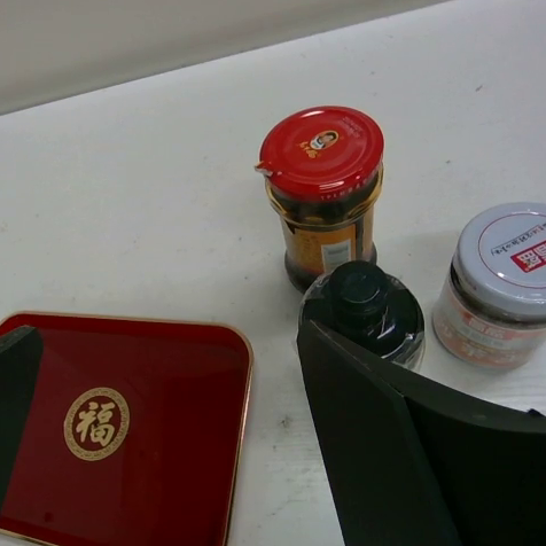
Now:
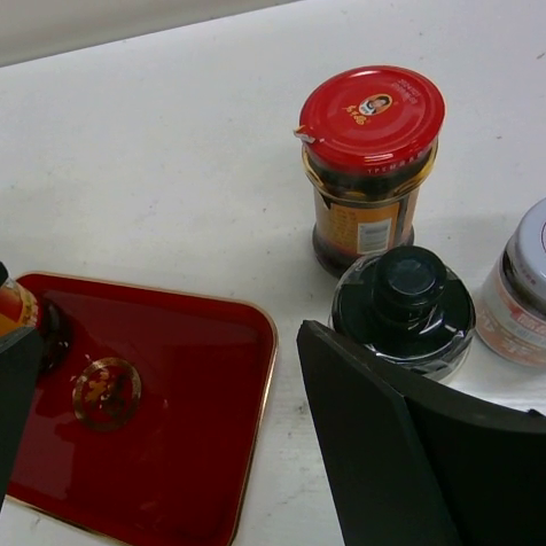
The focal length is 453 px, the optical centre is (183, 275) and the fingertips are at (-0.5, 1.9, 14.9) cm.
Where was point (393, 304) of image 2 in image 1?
[347, 313]
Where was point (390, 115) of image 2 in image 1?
[338, 148]
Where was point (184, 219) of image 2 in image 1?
[166, 252]
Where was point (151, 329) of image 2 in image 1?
[138, 358]
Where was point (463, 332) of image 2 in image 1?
[412, 335]
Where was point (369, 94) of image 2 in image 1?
[319, 131]
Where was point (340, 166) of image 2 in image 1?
[297, 195]
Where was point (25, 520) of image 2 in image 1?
out of view
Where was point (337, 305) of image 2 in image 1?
[302, 319]
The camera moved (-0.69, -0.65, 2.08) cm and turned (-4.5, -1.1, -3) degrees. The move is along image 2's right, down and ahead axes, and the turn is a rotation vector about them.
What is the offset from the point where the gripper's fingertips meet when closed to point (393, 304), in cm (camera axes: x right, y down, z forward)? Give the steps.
Same point in image 1: (347, 313)
Lens distortion: small
With the camera's turn undone = (347, 313) rotated by (4.5, 1.1, 3) degrees = (355, 286)
Parallax in x = 355 − 393 = -38 px
Pixels from centre = 355 − 183 = 172 px
Depth = (focal length × move right − pixels from centre × move ahead) / parallax = (453 × (-0.69) − 172 × 2.08) / (-38) = (-312.57 − 357.76) / (-38) = -670.33 / (-38) = 17.6 cm
Right of the camera = (x − centre x) × depth / focal length = (393 − 183) × 17.6 / 453 = 8.2 cm
Down from the camera = (y − centre y) × depth / focal length = (304 − 275) × 17.6 / 453 = 1.1 cm
From the fingertips = (right, down, depth) − fingertips = (8.2, 1.1, 17.6) − (-0.5, 1.9, 14.9) = (8.7, -0.8, 2.7) cm
Between the fingers? no
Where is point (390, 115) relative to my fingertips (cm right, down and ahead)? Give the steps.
Same point in image 1: (338, 148)
Lens distortion: small
With the camera's turn undone = (338, 148) rotated by (4.5, 1.1, 3) degrees = (359, 117)
Parallax in x = 359 − 390 = -31 px
Pixels from centre = 359 − 183 = 176 px
Depth = (focal length × move right − pixels from centre × move ahead) / parallax = (453 × (-0.69) − 176 × 2.08) / (-31) = (-312.57 − 366.08) / (-31) = -678.65 / (-31) = 21.9 cm
Right of the camera ≈ 10.1 cm
Down from the camera ≈ -7.9 cm
From the fingertips = (right, down, depth) − fingertips = (10.1, -7.9, 21.9) − (-0.5, 1.9, 14.9) = (10.6, -9.8, 7.0) cm
Between the fingers? no
